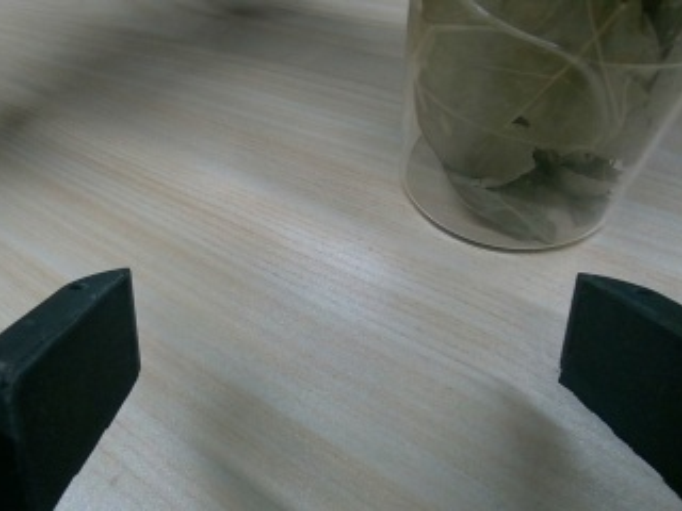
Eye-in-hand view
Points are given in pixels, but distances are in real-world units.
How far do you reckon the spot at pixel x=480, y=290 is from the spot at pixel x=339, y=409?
4.9cm.
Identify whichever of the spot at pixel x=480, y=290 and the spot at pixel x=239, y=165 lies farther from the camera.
The spot at pixel x=239, y=165.
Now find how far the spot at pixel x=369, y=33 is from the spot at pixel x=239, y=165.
9.2cm.
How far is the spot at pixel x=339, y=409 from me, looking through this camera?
11.0cm.
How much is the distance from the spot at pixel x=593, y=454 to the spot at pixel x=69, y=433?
10.2cm.
